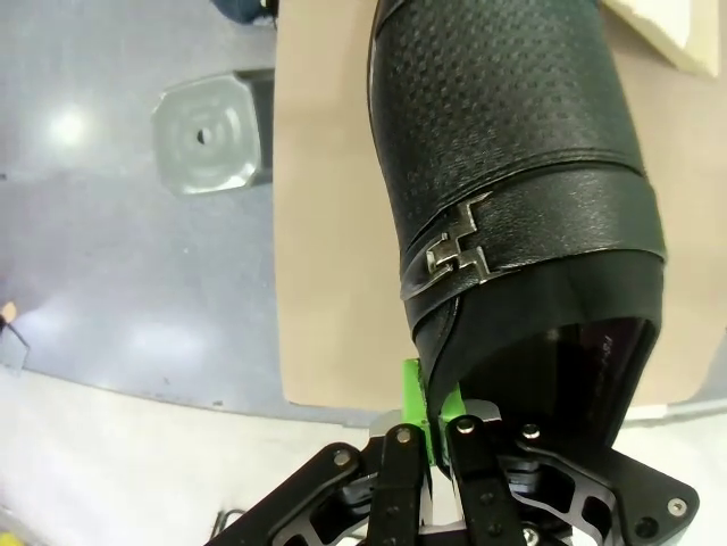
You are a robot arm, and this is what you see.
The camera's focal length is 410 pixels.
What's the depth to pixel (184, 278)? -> 1.42 m.
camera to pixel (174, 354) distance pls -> 1.56 m.
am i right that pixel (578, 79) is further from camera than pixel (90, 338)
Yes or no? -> No.
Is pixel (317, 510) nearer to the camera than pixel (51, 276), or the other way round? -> Pixel (317, 510).
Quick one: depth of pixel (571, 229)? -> 0.09 m.
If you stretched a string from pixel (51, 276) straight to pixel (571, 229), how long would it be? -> 1.98 m.
